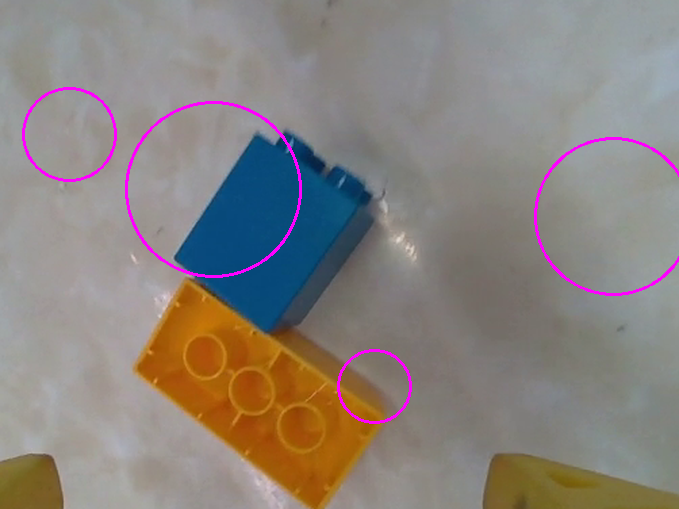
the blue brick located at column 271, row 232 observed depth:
12.8 centimetres.
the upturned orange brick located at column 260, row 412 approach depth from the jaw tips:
4.2 centimetres.
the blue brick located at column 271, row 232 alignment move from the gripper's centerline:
Left 0.0 centimetres, up 2.7 centimetres.
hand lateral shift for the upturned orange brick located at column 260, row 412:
Left 0.3 centimetres.
